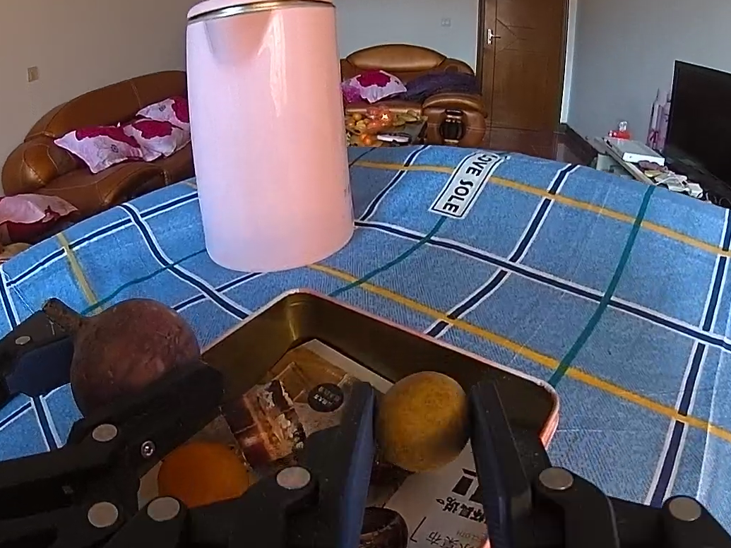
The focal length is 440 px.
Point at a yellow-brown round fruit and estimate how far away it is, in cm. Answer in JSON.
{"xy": [423, 420], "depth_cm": 10.4}
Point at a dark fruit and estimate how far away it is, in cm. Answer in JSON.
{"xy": [372, 546], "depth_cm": 12.3}
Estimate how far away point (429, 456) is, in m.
0.104
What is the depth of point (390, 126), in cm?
220.9
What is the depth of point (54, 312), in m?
0.107
